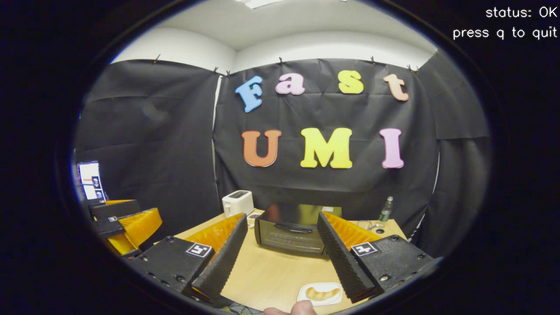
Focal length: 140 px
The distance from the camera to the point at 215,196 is 108.5 cm.
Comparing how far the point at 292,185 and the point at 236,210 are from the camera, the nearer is the point at 236,210.
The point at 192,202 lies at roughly 89.8 cm from the camera.
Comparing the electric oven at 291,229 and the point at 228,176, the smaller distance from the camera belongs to the electric oven at 291,229.
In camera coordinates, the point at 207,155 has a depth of 103.1 cm.
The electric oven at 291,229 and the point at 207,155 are 93.8 cm apart.
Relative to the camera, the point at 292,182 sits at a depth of 92.9 cm.
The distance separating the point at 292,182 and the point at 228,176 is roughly 51.2 cm.
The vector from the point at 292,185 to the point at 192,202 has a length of 80.6 cm.
